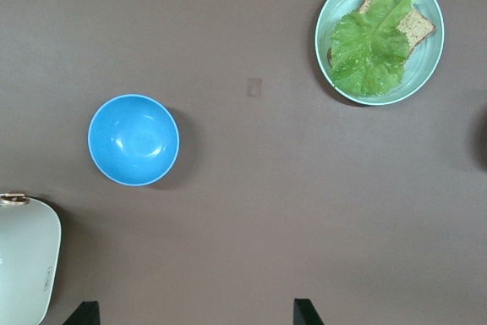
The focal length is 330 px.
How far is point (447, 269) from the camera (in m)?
0.572
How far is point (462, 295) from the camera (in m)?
0.579
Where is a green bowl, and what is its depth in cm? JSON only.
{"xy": [345, 0], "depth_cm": 50.2}
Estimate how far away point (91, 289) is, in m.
0.575
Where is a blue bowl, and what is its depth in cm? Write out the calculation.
Pixel: (133, 131)
Edges: (133, 94), (133, 185)
Size in pixels = 185 − 94 = 91 px
Actual size ≈ 13.6 cm
Distance from the camera = focal length × actual size ÷ size in pixels = 330 × 13.6 ÷ 91 = 49.3 cm
